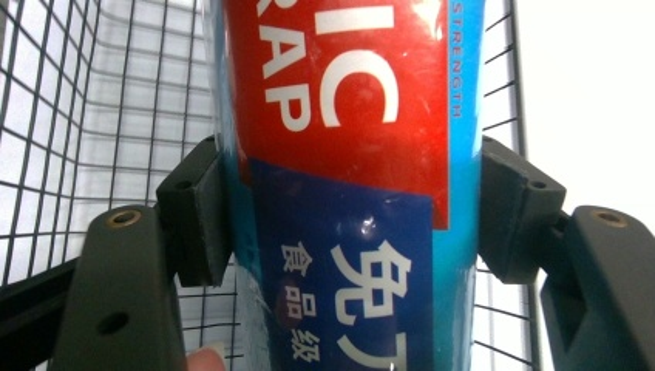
Point to the tube, then give the depth in meters.
Answer:
(348, 155), 0.064 m
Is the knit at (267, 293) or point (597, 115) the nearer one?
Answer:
knit not visible
